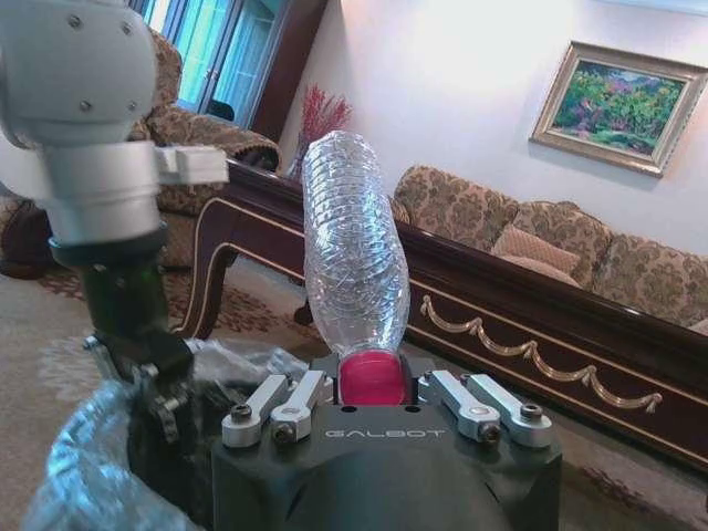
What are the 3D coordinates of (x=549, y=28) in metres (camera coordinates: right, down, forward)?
(1.320, -1.581, 2.818)

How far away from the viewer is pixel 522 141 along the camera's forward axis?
2.858 meters

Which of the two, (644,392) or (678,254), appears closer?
(644,392)

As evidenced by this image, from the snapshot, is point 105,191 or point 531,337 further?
point 531,337

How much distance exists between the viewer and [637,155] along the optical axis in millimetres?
2624

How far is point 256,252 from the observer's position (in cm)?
105.2

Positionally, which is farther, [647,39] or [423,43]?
[423,43]

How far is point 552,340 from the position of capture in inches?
32.35

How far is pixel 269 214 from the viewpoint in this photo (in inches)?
40.76

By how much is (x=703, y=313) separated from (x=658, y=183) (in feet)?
2.765

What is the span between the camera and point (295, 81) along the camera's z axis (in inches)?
133.53

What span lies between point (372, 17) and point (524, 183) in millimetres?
1703

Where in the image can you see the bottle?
[354,254]

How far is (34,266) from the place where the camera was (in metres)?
1.211

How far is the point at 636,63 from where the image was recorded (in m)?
2.627

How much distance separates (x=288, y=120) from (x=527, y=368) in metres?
3.094

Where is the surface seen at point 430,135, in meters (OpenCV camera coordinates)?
(0.586, -0.945, 3.069)

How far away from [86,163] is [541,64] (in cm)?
321.4
